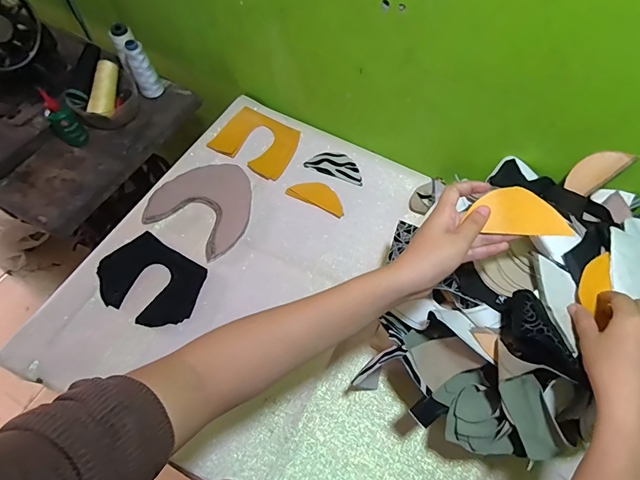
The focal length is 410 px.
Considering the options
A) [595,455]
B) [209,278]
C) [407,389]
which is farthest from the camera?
[209,278]

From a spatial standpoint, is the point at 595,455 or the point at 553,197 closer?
the point at 595,455

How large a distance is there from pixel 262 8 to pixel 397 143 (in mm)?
317

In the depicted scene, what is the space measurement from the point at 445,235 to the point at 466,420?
22.3 cm

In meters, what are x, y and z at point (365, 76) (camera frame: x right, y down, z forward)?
(0.077, -0.270, 0.677)

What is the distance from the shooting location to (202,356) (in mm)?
345

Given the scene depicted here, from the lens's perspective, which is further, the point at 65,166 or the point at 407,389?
the point at 65,166

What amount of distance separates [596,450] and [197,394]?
0.32 m

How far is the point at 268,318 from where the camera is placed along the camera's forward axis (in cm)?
36.9

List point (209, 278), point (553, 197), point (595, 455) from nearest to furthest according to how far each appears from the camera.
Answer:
point (595, 455)
point (553, 197)
point (209, 278)

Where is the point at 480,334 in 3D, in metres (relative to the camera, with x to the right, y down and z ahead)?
(0.173, 0.102, 0.430)

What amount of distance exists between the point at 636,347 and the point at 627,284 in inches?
4.81

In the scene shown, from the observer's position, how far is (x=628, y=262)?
0.42 metres

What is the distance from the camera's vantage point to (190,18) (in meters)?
0.79

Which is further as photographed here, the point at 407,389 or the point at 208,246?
the point at 208,246

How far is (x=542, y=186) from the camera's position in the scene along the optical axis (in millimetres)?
543

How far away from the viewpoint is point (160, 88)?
0.89 metres

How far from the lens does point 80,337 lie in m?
0.65

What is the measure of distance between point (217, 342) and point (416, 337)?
26.0 centimetres

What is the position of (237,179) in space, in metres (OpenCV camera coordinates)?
(-0.149, -0.111, 0.767)

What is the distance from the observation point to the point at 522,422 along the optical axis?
40.1 centimetres

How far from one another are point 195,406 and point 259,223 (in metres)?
0.43

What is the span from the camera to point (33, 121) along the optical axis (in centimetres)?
82.7
